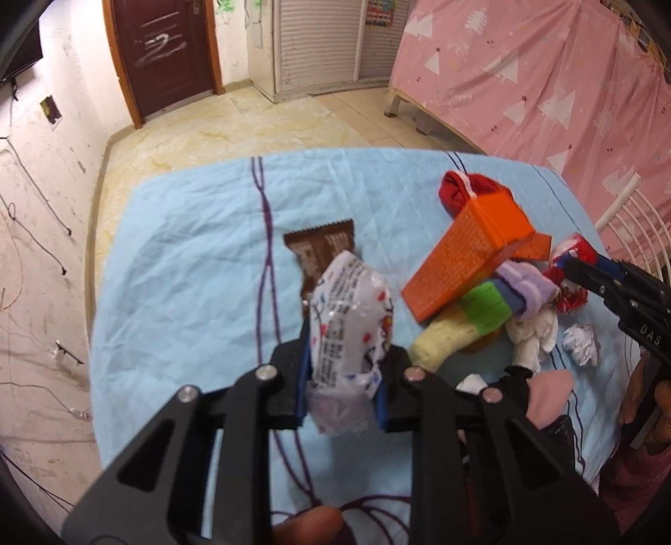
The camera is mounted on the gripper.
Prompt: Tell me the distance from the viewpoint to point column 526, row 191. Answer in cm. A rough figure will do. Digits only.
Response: 25

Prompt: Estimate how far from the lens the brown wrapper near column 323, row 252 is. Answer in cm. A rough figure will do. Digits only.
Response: 16

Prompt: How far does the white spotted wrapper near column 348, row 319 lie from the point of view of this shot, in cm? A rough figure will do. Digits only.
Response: 9

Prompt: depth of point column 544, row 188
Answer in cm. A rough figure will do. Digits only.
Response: 26

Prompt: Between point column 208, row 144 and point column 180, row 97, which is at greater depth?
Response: point column 180, row 97

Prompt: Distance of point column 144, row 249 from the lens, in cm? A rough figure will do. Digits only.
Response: 16

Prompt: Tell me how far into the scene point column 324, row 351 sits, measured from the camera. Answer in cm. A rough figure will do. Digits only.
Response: 8

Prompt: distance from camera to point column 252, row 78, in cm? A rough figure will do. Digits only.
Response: 181

